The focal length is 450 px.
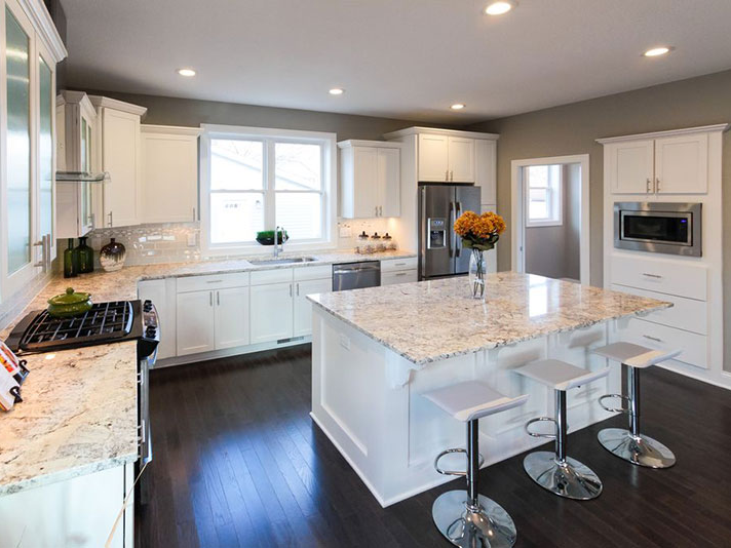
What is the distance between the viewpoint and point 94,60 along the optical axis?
3253 mm

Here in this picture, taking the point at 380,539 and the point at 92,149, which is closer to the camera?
the point at 380,539

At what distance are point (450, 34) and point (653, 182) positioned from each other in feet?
8.14

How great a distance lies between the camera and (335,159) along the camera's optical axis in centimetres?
539

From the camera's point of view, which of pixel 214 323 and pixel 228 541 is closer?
pixel 228 541

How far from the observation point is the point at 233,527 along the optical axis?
2.11 metres

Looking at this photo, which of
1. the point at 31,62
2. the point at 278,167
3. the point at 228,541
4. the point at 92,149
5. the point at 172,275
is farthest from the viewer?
the point at 278,167

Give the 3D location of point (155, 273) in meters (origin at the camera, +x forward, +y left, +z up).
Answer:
(4.02, 1.89, 0.00)

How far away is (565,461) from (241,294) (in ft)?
10.1

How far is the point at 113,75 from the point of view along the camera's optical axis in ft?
12.0

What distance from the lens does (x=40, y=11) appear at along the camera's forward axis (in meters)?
1.43

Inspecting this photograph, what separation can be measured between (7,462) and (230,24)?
99.9 inches

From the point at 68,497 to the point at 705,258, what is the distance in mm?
4556

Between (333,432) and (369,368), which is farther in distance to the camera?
(333,432)

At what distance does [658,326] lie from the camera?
4182 millimetres

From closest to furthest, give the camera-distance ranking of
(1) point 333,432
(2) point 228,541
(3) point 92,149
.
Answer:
1. (2) point 228,541
2. (1) point 333,432
3. (3) point 92,149

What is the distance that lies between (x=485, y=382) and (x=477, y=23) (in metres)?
2.10

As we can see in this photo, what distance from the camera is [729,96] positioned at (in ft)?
12.3

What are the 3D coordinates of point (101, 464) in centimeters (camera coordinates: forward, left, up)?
(105, 62, -45)

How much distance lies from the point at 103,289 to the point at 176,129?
1822 millimetres

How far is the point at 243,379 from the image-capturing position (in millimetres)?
3901

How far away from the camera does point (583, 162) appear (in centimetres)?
485

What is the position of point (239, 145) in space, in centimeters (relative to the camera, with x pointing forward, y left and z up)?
(496, 139, 142)
